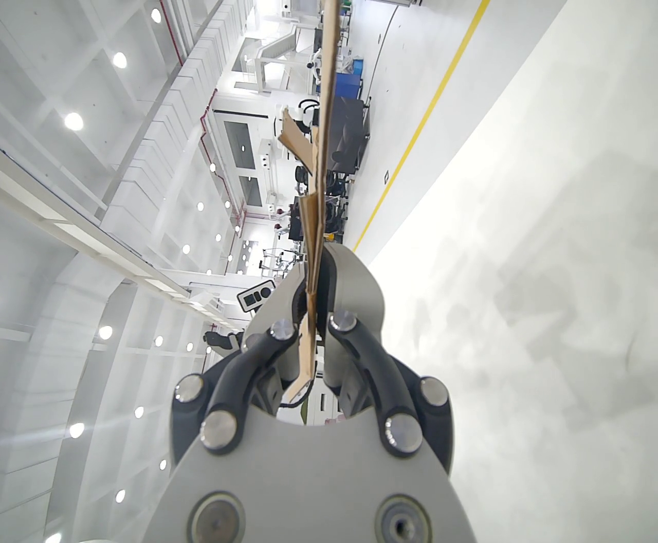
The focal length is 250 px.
Q: Compute the depth of the spot at (270, 157) in camera coordinates. Round it.
A: Close to 22 feet.
Q: Check: the spot at (465, 28) nearer than 2 feet to camera? (yes/no)
A: no
Q: Identify the one closer to the camera: the spot at (147, 95) or the spot at (220, 140).
A: The spot at (147, 95) is closer.
Q: what is distance of the spot at (160, 148) to the camera
Round it.
A: The camera is 14 feet from the spot at (160, 148).
Q: What's the distance from my viewpoint to the spot at (488, 101)? Round it.
A: Maybe 3 feet.
